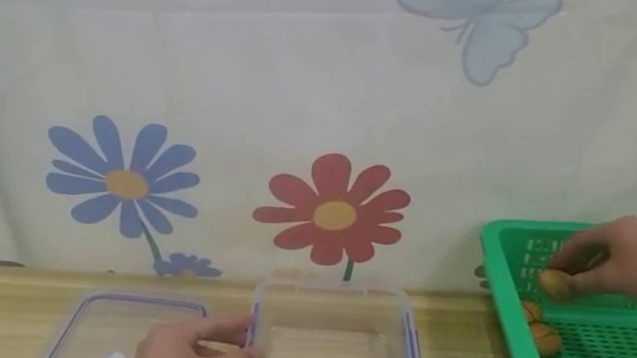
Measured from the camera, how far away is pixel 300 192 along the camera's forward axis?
0.591 m

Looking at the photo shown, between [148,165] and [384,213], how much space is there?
0.236 meters

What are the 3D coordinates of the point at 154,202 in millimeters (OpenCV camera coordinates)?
(-167, 26, 599)

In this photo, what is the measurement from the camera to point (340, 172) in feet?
1.882

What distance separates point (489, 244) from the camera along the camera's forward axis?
0.585 meters

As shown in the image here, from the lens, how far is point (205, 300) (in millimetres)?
628

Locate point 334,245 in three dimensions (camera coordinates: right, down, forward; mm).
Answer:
(16, 77, 633)

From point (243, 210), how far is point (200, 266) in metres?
0.105

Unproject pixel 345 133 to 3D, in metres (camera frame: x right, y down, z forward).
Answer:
(0.022, -0.043, 0.549)

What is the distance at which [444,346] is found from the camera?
603 millimetres

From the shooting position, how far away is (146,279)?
0.665 m

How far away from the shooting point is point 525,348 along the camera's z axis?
18.41 inches

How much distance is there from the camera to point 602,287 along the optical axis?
0.515m

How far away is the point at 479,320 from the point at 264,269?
229mm

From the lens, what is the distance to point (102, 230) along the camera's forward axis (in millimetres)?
627
